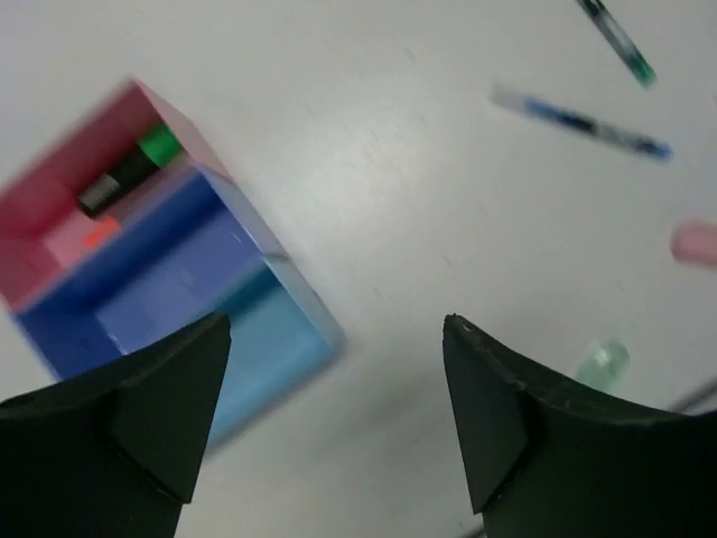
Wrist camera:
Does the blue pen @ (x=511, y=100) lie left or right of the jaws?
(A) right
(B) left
A
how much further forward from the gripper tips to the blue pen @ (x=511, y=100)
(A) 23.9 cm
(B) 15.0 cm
A
